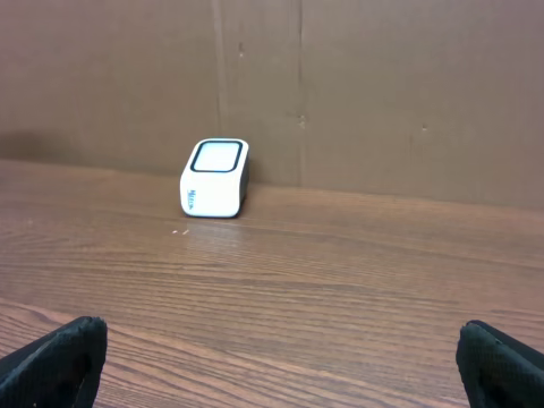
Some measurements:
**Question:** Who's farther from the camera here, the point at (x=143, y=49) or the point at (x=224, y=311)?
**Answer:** The point at (x=143, y=49)

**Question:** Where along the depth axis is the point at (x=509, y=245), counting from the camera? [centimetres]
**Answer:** 45.8 cm

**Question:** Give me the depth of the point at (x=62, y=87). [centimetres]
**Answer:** 73.8 cm

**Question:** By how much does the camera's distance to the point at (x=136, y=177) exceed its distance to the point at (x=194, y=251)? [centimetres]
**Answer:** 24.6 cm

